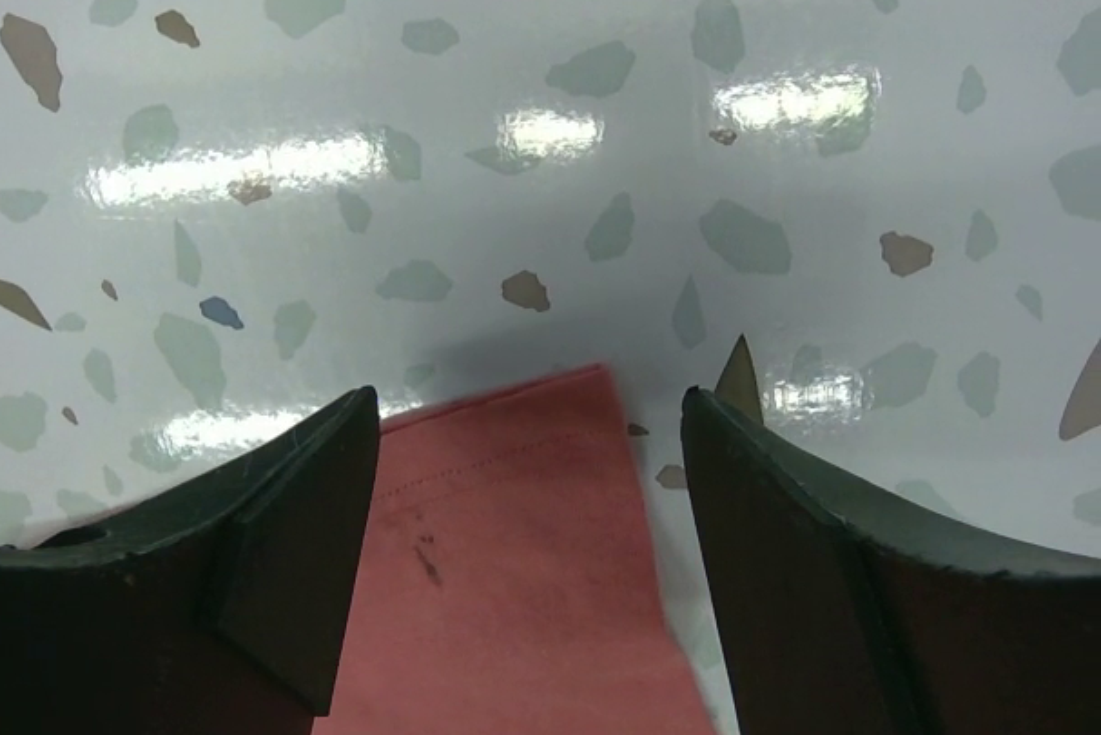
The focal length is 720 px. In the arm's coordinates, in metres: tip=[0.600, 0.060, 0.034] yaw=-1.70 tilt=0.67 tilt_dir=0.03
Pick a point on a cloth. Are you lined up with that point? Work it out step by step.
Cloth: pixel (506, 627)
Where the gripper would land if lowered straight down: (537, 386)
Gap right in the image ≈ -0.008 m
Gap up in the image ≈ -0.067 m
Image right, in the arm's axes = (cos(yaw), sin(yaw)) = (cos(-1.70), sin(-1.70)) = (-0.129, -0.992)
Image up, in the arm's axes = (-sin(yaw), cos(yaw)) = (0.992, -0.129)
Move = gap right * image right + gap up * image up = -0.008 * (-0.129, -0.992) + (-0.067) * (0.992, -0.129) = (-0.065, 0.017) m
New position = tip + move = (0.600, 0.060) + (-0.065, 0.017) = (0.535, 0.077) m
Distance to move = sqrt((-0.065)^2 + 0.017^2) = 0.067 m
Lined up (within 0.02 m)? 0.067 >= 0.02, so no
